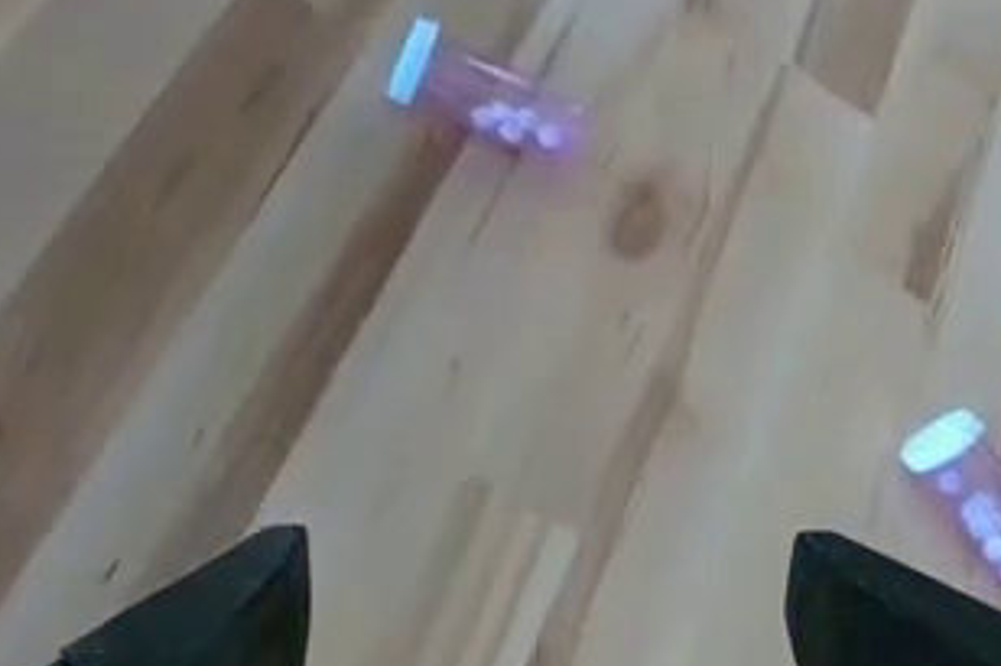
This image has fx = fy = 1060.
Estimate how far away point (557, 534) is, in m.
0.313
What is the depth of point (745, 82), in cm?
39.1
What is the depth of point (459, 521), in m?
0.306
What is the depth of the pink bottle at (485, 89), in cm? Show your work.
True size ≈ 6.6 cm
Opposite edges: (401, 56), (582, 128)
Apparent size = √((582 - 401)² + (128 - 56)²) = 195 px
Distance = focal length × true size / apparent size = 1060 × 6.6 / 195 = 35.9 cm
